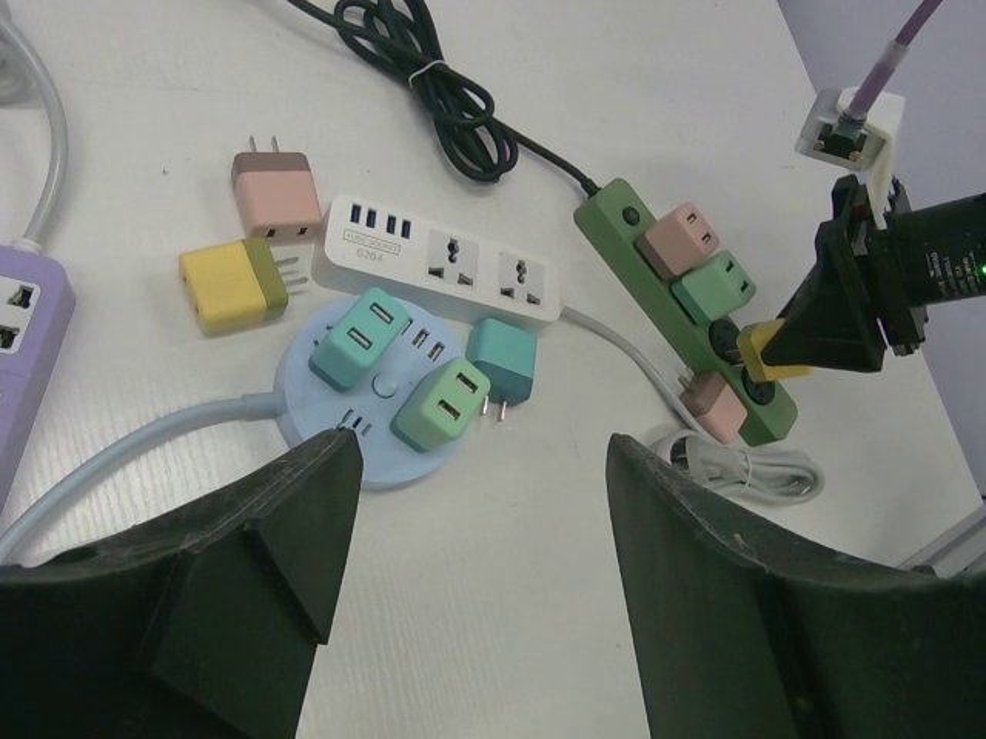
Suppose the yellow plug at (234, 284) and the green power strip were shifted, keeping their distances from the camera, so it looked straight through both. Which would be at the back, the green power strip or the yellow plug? the green power strip
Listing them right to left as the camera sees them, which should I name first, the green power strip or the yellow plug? the green power strip
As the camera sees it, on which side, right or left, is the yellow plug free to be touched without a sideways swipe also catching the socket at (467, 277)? left
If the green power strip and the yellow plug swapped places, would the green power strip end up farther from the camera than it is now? no
